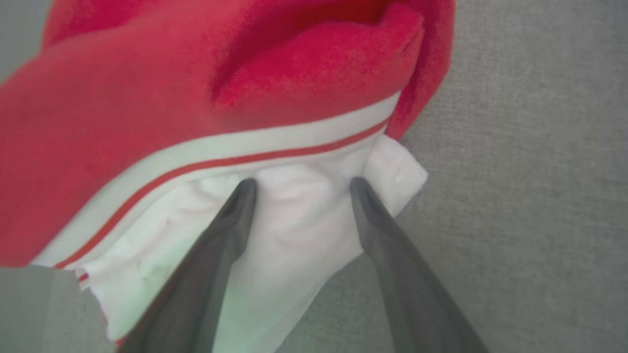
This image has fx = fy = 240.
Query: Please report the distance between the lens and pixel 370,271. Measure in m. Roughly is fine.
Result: 0.10 metres, roughly.
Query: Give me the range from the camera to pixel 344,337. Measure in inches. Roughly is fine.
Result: It's 4 inches away.
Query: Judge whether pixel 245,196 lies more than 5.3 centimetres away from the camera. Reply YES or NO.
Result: YES
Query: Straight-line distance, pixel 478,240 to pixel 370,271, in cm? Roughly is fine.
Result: I'd say 5 centimetres.
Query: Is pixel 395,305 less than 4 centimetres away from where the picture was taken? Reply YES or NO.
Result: NO
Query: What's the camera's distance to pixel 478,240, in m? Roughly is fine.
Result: The depth is 0.10 metres.
